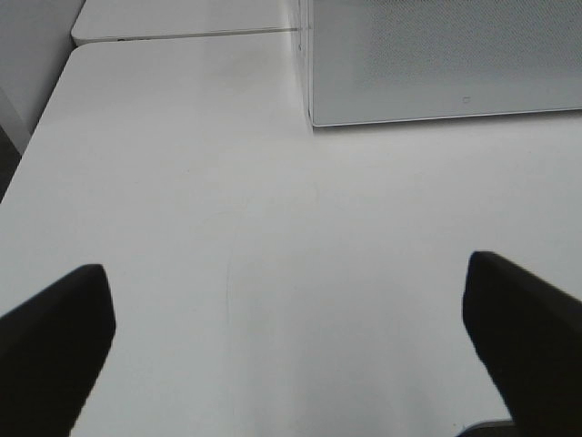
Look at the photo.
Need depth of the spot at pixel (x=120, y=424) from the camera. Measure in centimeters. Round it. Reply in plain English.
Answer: In this image, the depth of the spot at pixel (x=120, y=424) is roughly 33 centimetres.
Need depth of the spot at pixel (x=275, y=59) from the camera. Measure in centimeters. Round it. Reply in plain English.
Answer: In this image, the depth of the spot at pixel (x=275, y=59) is roughly 65 centimetres.
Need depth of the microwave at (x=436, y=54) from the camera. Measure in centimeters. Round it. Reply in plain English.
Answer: In this image, the depth of the microwave at (x=436, y=54) is roughly 46 centimetres.
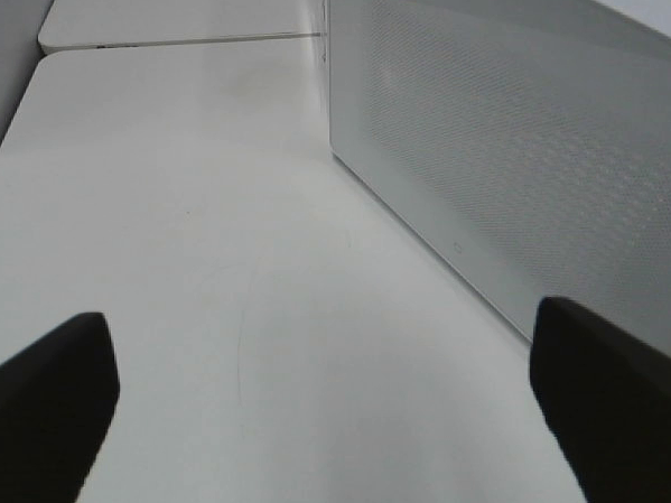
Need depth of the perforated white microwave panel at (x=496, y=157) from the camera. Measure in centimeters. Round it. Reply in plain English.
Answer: In this image, the depth of the perforated white microwave panel at (x=496, y=157) is roughly 35 centimetres.
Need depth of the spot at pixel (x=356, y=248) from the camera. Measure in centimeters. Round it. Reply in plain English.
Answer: In this image, the depth of the spot at pixel (x=356, y=248) is roughly 47 centimetres.
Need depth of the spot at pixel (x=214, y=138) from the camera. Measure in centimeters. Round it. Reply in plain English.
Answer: In this image, the depth of the spot at pixel (x=214, y=138) is roughly 57 centimetres.
